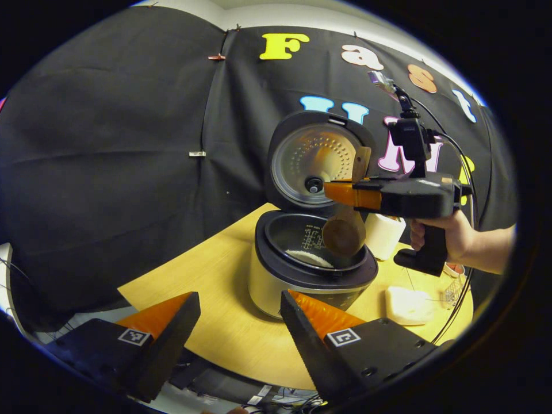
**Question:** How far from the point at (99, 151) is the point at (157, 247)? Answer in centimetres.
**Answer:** The point at (157, 247) and the point at (99, 151) sit about 61.3 cm from each other.

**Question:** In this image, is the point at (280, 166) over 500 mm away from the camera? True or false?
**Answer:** false

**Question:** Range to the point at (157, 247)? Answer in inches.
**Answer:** From where the picture was taken, the point at (157, 247) is about 30.6 in away.

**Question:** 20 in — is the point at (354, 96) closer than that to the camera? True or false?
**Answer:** false

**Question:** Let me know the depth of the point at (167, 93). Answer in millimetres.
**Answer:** The depth of the point at (167, 93) is 566 mm.

